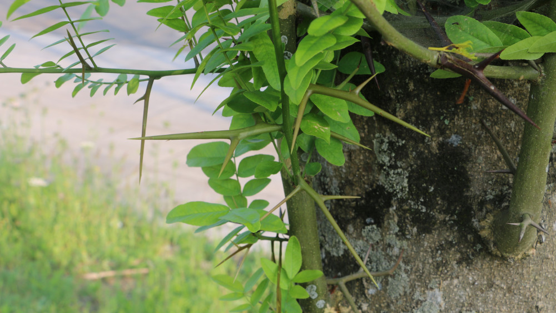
* **depth order point column 378, row 203 vs the thorn at column 526, row 224 - farther:** point column 378, row 203
* **Distance (the green leaflet at column 197, row 213, point column 378, row 203):** 0.130 meters
* **camera range to the long sharp thorn at column 144, row 124:** 0.359 meters
